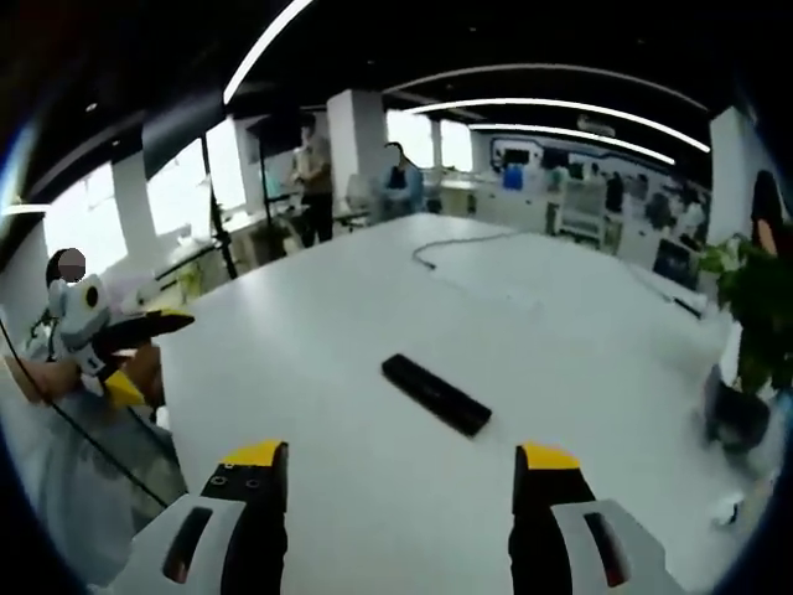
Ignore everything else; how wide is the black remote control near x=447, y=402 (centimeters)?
3.7

